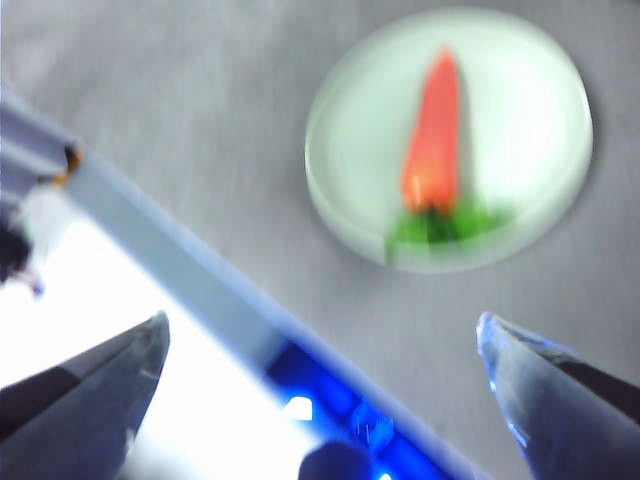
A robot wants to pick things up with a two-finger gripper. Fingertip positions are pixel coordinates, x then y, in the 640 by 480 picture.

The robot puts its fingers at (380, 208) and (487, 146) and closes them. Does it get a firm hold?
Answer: Yes

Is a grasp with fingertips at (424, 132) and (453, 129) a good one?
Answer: No

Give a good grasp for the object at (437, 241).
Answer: [[399, 153], [475, 150]]

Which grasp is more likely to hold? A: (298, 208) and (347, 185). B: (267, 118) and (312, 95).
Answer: A

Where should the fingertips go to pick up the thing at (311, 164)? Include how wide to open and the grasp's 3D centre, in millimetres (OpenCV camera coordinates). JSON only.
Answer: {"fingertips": [[297, 193], [339, 168]], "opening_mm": 40, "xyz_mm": [-8, -47, 368]}

